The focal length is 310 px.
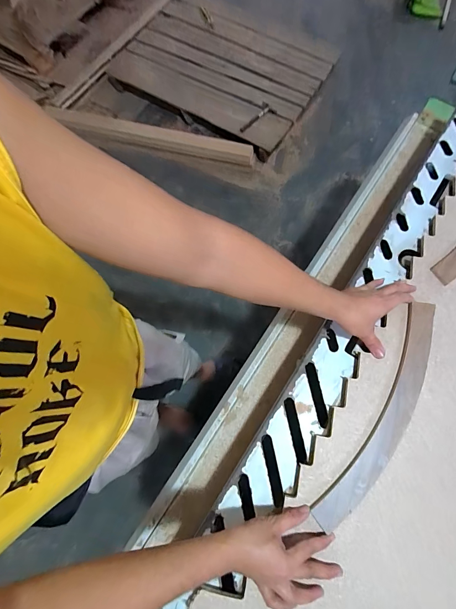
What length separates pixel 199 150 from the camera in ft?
5.789

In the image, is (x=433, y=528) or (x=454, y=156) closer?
(x=433, y=528)

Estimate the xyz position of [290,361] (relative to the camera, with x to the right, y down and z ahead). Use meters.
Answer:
(0.157, 0.142, 0.732)

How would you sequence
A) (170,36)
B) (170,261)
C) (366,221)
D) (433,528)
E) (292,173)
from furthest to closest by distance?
(170,36), (292,173), (366,221), (433,528), (170,261)

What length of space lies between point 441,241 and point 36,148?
69.1 centimetres

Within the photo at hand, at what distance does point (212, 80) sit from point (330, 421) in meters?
2.054

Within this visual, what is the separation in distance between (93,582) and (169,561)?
0.089 m

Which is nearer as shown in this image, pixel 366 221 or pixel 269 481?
pixel 269 481

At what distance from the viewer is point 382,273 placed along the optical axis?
2.077 feet

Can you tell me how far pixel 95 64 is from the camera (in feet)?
7.184

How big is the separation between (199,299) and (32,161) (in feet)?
4.422

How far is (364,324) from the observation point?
20.70 inches

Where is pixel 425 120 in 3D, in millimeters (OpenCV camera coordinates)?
(608, -554, 922)

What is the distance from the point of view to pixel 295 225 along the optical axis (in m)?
1.815

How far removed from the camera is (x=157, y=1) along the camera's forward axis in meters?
2.165

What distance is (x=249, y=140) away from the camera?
1.785 m

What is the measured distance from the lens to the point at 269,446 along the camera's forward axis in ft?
1.824

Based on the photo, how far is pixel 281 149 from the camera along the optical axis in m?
1.792

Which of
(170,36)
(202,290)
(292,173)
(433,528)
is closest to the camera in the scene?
(433,528)

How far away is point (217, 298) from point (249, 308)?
171 millimetres

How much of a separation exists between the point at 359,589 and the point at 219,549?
0.249 metres

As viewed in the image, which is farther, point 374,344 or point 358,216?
point 358,216

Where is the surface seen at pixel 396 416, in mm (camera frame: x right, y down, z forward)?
(306, 204, 515)
